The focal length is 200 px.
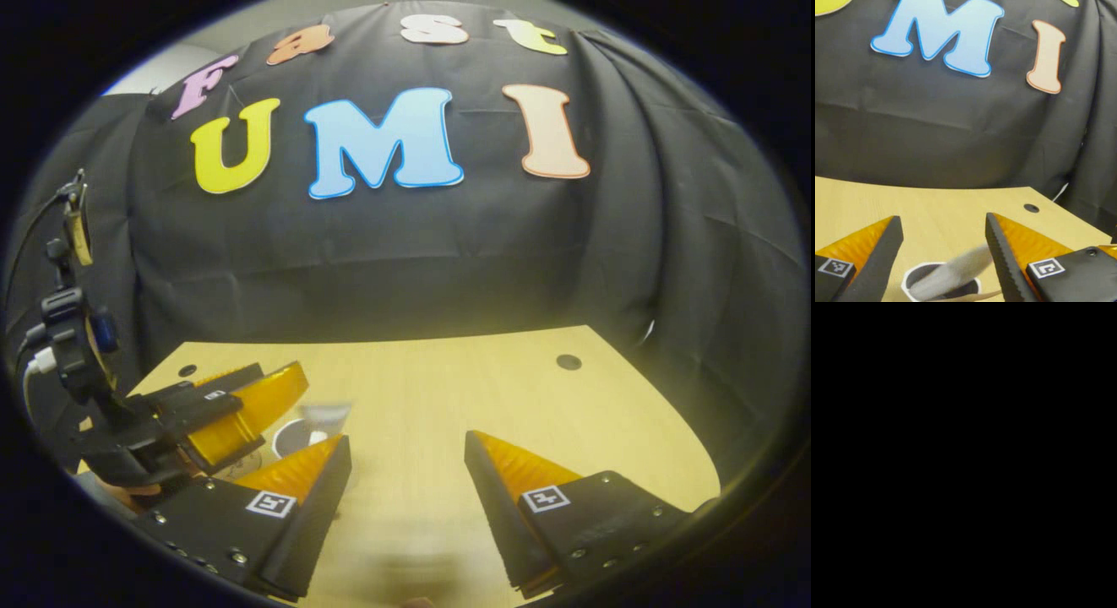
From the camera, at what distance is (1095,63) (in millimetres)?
830

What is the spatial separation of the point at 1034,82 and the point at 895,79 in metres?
0.509

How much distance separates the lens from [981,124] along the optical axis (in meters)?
0.693

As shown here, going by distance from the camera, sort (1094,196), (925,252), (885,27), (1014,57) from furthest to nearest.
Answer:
(1094,196)
(1014,57)
(885,27)
(925,252)

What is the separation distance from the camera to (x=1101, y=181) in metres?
0.927

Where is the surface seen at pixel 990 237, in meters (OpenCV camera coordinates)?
(0.019, 0.073, 0.134)

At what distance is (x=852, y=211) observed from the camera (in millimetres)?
354

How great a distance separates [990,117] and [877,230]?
62.9 cm

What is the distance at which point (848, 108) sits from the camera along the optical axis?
1.592 ft

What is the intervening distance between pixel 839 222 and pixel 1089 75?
1.241 meters

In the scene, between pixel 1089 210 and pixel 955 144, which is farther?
pixel 1089 210

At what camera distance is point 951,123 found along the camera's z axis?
2.137 feet

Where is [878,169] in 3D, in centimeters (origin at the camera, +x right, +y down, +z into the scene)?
(-27.9, 7.3, 59.7)

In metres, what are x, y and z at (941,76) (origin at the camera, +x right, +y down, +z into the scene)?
(-0.076, -0.261, 0.575)

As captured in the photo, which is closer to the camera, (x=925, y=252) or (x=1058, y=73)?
(x=925, y=252)

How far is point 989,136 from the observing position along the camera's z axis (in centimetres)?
72.3

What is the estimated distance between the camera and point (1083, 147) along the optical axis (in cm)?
98.2

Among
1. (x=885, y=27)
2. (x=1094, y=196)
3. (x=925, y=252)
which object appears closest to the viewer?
(x=925, y=252)

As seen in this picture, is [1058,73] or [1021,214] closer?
[1021,214]

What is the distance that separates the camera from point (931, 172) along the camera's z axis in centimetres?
68.6

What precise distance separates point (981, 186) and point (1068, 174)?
24.95 inches

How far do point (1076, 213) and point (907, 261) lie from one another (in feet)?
3.562

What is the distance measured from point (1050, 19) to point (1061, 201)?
112.0 centimetres
